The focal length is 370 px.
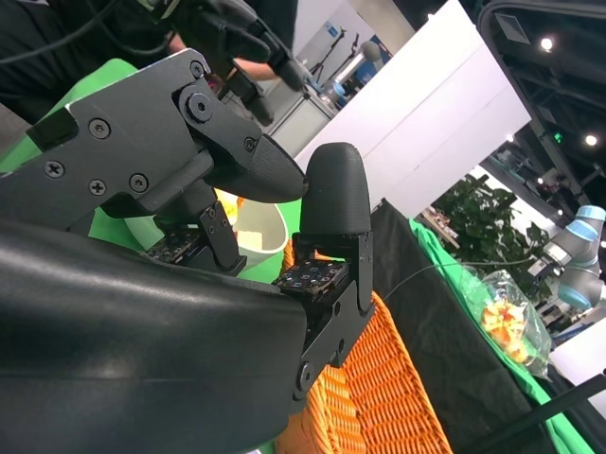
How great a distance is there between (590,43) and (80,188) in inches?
190.94

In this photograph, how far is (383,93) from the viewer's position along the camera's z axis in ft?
7.464

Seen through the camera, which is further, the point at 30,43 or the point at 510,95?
the point at 510,95

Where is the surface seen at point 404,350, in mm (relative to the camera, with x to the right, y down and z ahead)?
(124, 156, 461)

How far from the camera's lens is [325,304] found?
10.8 centimetres

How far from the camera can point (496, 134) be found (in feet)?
8.747

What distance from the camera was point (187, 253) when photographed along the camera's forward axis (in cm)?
12.7

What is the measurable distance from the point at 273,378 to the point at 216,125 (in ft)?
0.199

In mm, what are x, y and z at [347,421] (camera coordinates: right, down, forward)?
(46, 219, 411)

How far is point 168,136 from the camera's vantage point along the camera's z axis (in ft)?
0.269

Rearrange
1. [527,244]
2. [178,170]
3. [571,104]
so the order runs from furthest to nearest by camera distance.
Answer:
[571,104]
[527,244]
[178,170]

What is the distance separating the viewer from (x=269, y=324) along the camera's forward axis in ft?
0.243

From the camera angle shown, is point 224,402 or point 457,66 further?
point 457,66

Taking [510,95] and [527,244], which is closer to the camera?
[510,95]

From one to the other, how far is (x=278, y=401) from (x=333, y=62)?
4617mm

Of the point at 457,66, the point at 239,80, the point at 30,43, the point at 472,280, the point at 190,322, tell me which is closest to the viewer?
the point at 190,322

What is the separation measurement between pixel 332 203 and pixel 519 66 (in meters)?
5.533

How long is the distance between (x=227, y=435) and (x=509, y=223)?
177.80 inches

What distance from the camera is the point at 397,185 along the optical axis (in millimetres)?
2659

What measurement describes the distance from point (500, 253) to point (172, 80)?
4.285 meters

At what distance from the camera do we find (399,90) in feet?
7.520

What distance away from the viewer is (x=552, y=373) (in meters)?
0.976

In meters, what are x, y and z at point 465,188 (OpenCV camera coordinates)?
(1.930, -0.455, 4.456)
